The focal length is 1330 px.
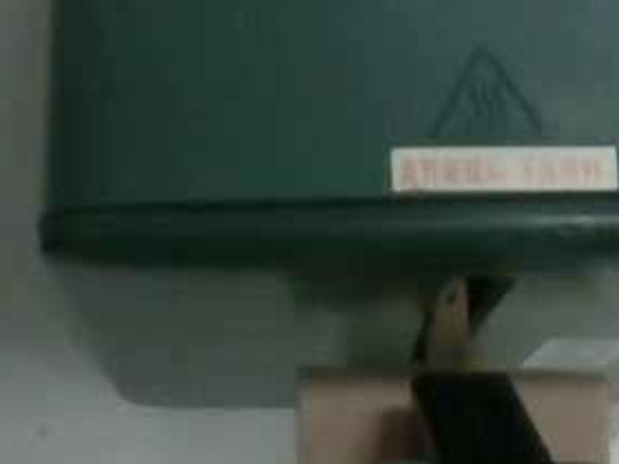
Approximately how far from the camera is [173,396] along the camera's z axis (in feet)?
1.03

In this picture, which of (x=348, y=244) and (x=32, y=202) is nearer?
(x=348, y=244)

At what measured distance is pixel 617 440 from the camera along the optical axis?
13.42 inches

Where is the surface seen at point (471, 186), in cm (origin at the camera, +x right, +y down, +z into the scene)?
(2.2, -0.6, 18.5)

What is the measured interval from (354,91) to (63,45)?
4.3cm

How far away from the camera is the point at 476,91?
188 millimetres

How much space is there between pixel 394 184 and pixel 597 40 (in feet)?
0.12

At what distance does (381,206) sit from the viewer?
185 mm

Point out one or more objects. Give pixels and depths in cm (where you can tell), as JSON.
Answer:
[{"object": "lever", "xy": [341, 423]}, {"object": "toaster", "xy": [487, 96], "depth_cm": 18.8}]

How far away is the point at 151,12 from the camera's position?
0.19m

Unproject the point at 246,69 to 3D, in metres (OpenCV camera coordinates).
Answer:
(-0.009, -0.023, 0.188)

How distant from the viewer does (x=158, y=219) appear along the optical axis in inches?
7.28

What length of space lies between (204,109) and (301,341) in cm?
7.0

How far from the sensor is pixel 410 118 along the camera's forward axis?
18.7cm

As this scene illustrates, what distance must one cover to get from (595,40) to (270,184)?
0.05m

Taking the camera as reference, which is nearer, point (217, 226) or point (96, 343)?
point (217, 226)

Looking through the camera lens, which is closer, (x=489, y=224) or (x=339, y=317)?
(x=489, y=224)

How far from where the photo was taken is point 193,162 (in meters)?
0.18
